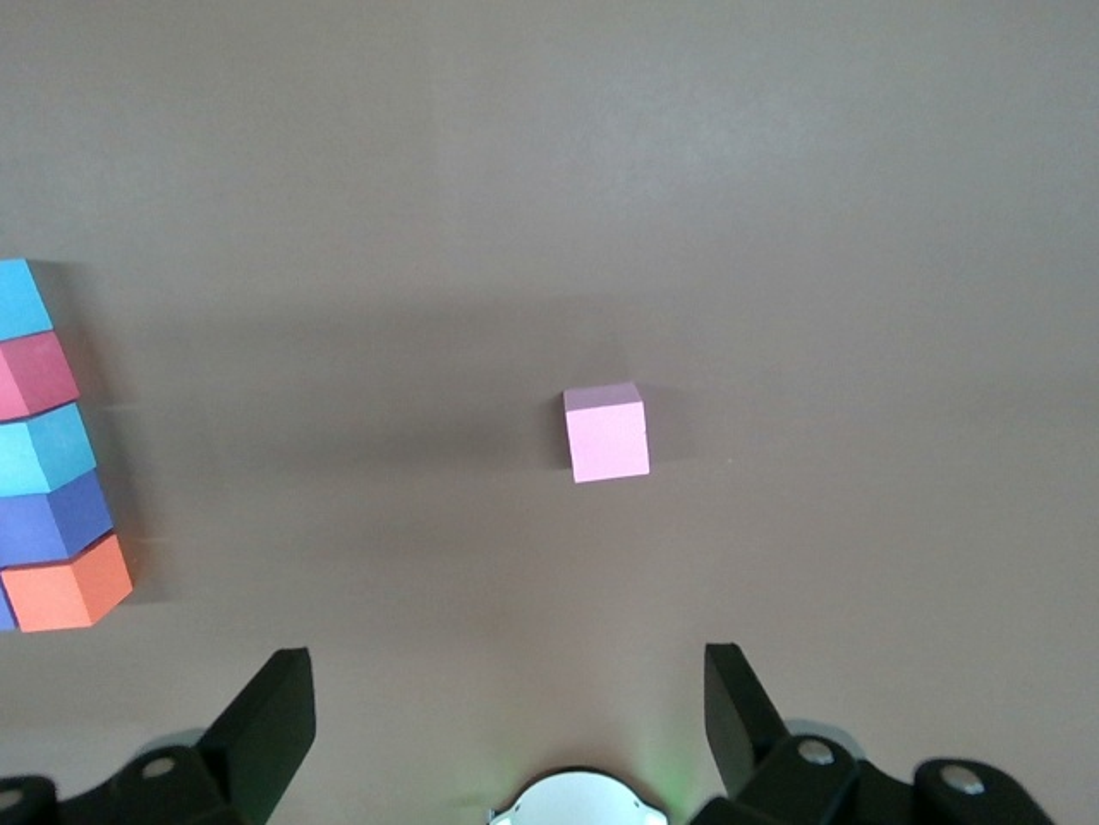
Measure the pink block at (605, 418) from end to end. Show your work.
Actual size ≈ 7.4 cm
Opposite edges: (602, 387), (612, 476)
Apparent size = √((612 − 602)² + (476 − 387)²) = 90 px
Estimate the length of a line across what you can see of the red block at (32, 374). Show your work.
Actual size ≈ 6.0 cm
Opposite edges: (25, 338), (40, 412)
Apparent size = √((40 − 25)² + (412 − 338)²) = 76 px
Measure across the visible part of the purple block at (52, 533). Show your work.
Actual size ≈ 5.7 cm
Opposite edges: (42, 494), (60, 559)
Apparent size = √((60 − 42)² + (559 − 494)²) = 67 px
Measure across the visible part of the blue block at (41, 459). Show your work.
Actual size ≈ 6.1 cm
Opposite edges: (29, 417), (51, 490)
Apparent size = √((51 − 29)² + (490 − 417)²) = 76 px
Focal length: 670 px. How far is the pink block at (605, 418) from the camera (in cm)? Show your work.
Depth = focal length × actual size ÷ apparent size = 670 × 7.4 ÷ 90 = 55.1 cm
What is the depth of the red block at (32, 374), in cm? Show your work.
Depth = focal length × actual size ÷ apparent size = 670 × 6.0 ÷ 76 = 52.9 cm
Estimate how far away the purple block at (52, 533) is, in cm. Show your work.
Depth = focal length × actual size ÷ apparent size = 670 × 5.7 ÷ 67 = 57.0 cm
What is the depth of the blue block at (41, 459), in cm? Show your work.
Depth = focal length × actual size ÷ apparent size = 670 × 6.1 ÷ 76 = 53.8 cm
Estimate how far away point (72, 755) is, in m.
0.69
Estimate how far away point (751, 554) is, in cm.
61.3
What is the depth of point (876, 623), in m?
0.63
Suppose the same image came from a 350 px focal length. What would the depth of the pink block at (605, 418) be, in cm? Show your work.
Depth = focal length × actual size ÷ apparent size = 350 × 7.4 ÷ 90 = 28.8 cm
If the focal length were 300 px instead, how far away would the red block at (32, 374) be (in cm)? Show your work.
Depth = focal length × actual size ÷ apparent size = 300 × 6.0 ÷ 76 = 23.7 cm
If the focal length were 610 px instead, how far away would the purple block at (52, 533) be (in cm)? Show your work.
Depth = focal length × actual size ÷ apparent size = 610 × 5.7 ÷ 67 = 51.9 cm
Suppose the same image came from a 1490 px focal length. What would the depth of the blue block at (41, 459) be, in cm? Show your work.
Depth = focal length × actual size ÷ apparent size = 1490 × 6.1 ÷ 76 = 119.6 cm
